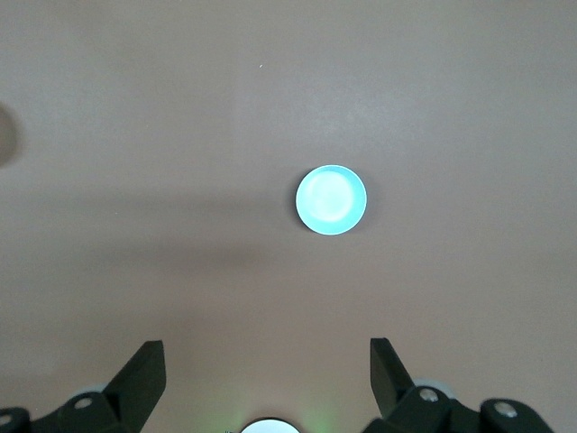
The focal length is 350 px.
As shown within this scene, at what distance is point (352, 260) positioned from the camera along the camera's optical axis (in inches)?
26.15

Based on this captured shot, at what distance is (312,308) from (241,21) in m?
0.532

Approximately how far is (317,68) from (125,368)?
1.873ft

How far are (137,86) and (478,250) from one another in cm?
68.8

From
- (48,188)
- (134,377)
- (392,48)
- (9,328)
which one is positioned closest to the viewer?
(134,377)

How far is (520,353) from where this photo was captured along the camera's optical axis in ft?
2.311

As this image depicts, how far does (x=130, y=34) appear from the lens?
1.907 ft

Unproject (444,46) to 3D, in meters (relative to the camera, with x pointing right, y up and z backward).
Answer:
(0.260, 0.290, -0.586)

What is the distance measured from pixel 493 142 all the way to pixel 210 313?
24.27 inches

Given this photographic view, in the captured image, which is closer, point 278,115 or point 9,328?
point 278,115

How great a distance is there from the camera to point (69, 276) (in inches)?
26.40

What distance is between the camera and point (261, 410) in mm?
732

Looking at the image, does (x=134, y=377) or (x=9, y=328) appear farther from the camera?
(x=9, y=328)

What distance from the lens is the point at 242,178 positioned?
24.87 inches

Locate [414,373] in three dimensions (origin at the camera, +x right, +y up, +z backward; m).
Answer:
(0.254, -0.319, -0.714)

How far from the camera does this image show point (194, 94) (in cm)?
60.1

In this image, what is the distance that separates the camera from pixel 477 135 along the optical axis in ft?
2.021

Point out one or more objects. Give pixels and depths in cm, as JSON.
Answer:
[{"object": "blue bowl", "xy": [331, 201], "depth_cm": 63.8}]
